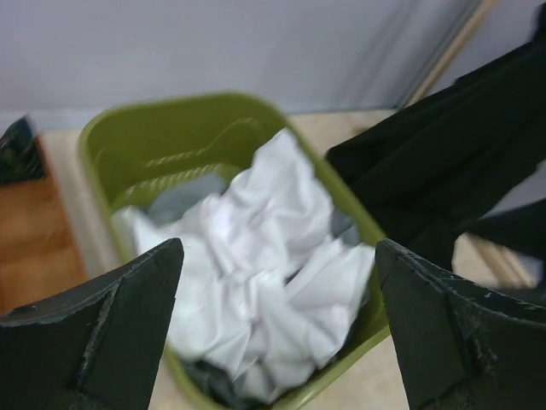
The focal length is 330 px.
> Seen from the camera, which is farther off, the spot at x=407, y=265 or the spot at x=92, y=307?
spot at x=407, y=265
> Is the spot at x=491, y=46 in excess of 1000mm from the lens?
no
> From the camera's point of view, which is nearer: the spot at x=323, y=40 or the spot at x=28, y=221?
spot at x=28, y=221
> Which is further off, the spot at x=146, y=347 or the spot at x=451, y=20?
spot at x=451, y=20
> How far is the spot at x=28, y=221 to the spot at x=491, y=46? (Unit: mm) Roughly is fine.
960
